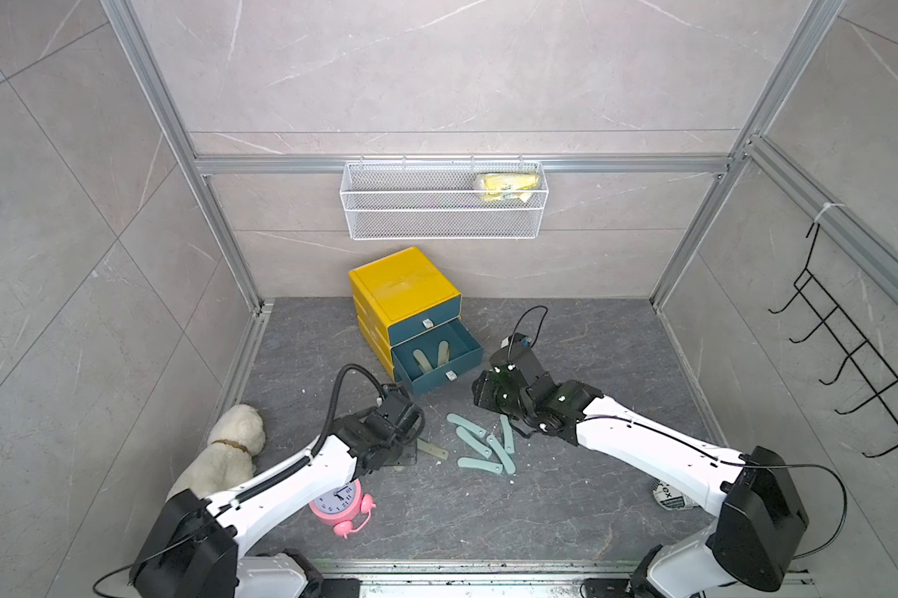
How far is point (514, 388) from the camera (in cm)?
63.8
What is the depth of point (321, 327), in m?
1.176
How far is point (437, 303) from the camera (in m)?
0.913
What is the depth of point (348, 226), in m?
0.934
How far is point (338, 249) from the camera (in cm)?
113.8
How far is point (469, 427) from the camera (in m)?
0.969
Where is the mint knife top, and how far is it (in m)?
(465, 424), 0.976 m
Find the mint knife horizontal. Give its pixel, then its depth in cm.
(476, 464), 91.4 cm
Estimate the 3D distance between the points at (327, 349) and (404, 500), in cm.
45.5
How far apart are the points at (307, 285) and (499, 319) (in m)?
0.564
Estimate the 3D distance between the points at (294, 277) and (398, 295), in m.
0.433
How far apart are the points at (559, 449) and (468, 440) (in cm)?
20.4
